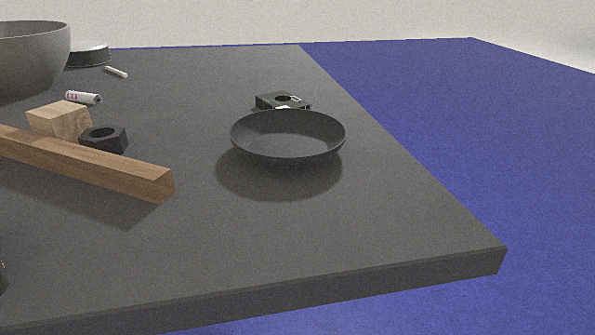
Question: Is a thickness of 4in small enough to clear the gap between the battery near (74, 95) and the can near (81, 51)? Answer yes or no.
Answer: Yes.

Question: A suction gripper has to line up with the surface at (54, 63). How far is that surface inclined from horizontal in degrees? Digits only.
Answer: 59

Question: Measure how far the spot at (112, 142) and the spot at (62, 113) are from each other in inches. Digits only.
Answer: 2

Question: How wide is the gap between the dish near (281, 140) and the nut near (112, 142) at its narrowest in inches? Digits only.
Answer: 4

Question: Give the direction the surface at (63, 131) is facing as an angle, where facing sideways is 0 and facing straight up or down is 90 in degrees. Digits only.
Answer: 0

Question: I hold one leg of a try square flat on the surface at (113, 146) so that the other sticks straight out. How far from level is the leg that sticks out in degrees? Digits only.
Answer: 0

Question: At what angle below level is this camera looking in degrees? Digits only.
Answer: 31

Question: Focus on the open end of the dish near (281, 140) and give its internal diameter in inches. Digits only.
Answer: 5

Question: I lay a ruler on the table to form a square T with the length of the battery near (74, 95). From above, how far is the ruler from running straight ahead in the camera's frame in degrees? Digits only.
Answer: 19

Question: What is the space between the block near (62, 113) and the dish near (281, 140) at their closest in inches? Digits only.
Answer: 6

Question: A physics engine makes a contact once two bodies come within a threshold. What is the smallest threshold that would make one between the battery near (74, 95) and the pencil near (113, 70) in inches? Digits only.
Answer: 4

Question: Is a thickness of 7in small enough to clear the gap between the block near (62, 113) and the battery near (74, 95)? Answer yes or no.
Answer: No.

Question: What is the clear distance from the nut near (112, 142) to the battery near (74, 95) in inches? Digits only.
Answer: 5

